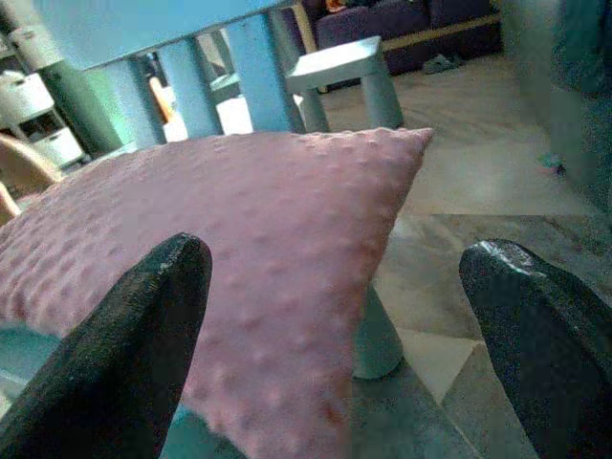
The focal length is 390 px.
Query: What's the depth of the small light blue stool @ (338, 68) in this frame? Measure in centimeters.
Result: roughly 93.8 centimeters
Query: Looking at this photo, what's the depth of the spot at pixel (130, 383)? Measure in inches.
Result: roughly 2.4 inches
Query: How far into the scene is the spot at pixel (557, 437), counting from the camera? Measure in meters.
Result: roughly 0.069 meters
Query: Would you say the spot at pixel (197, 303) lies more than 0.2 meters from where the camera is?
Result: nope
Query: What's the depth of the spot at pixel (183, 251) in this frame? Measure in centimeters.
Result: roughly 8.7 centimeters
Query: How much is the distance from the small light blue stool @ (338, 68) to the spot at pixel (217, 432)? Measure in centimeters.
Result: roughly 90.6 centimeters
